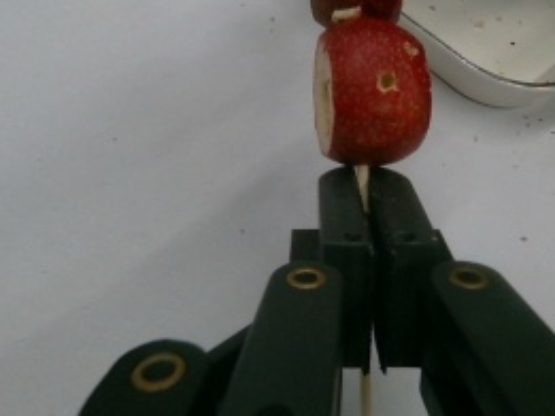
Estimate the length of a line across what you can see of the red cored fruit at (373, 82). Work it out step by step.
Actual size ≈ 2.6 cm
Edges: (373, 20), (373, 164)
Size in the image = 164 - 20 = 144 px
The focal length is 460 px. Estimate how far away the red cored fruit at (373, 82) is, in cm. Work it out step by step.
Depth = focal length · actual size / size in the image = 460 · 2.6 / 144 = 8.3 cm
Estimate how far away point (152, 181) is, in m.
0.137
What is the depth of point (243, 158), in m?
0.145
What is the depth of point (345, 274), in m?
0.076
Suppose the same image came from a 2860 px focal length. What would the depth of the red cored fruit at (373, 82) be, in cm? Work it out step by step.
Depth = focal length · actual size / size in the image = 2860 · 2.6 / 144 = 51.6 cm
